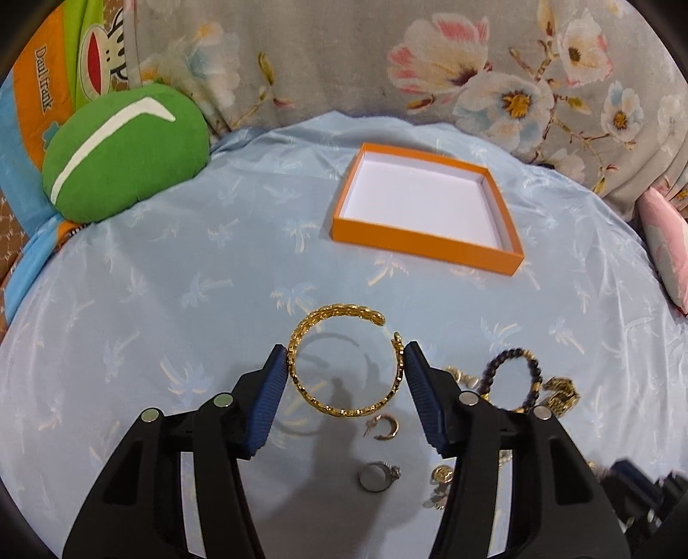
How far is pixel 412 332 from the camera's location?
0.197 metres

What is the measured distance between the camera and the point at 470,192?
36.1 centimetres

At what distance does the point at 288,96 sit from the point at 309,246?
34.1 centimetres

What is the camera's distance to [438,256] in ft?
0.830

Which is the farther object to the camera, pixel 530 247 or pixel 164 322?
pixel 530 247

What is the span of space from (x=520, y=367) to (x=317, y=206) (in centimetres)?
27.7

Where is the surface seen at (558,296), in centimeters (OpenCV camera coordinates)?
(24.9, 2.0, 23.2)

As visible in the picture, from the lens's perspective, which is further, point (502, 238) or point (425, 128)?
point (425, 128)

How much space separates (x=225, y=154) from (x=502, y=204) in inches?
18.60

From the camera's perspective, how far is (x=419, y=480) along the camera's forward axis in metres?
0.119

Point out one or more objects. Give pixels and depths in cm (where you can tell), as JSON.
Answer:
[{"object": "pink pillow", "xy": [667, 241]}, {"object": "gold hoop earring", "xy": [383, 427]}, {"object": "green cushion", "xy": [125, 151]}, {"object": "gold chain cuff bracelet", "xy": [344, 409]}, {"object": "blue palm-print cloth", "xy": [172, 280], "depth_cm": 21.7}, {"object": "ring", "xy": [376, 476]}]

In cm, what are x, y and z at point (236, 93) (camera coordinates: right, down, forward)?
(-20.8, -35.7, 38.7)

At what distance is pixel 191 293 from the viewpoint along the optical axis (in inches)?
8.25

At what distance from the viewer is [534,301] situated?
22.6 cm

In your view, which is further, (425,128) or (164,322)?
(425,128)

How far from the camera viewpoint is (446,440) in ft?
0.205

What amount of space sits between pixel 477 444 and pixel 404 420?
0.105 meters

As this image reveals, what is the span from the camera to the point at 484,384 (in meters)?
0.163
